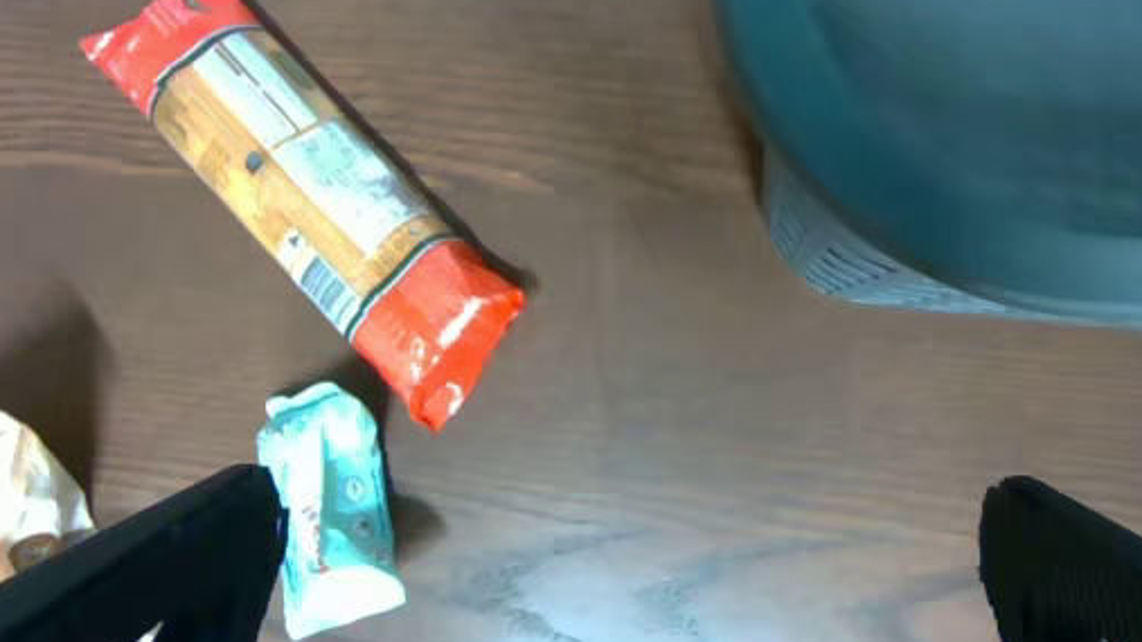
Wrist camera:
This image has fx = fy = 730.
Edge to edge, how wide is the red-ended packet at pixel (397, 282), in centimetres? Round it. 8 centimetres
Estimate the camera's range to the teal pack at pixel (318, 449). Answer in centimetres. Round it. 35 centimetres
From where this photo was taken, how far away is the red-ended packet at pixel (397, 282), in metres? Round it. 0.37 metres
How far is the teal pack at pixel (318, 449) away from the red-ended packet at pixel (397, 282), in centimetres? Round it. 9 centimetres
